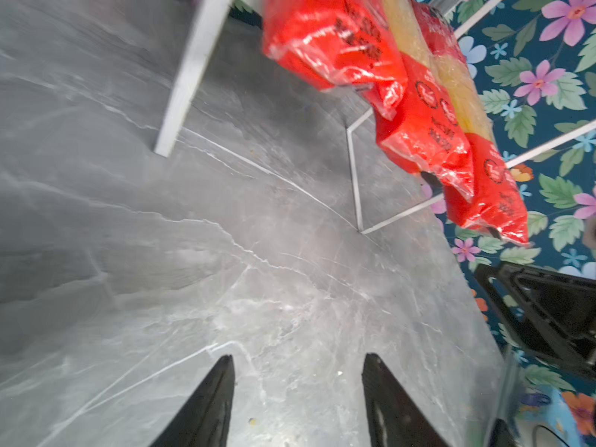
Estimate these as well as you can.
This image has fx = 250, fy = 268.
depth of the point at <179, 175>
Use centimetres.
The depth is 24.4 centimetres.
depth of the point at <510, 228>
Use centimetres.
The depth is 21.0 centimetres.
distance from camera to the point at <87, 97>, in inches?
8.7 inches or so.
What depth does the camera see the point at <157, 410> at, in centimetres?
The depth is 17.3 centimetres.
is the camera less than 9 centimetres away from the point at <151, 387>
No.
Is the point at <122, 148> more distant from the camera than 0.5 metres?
No.
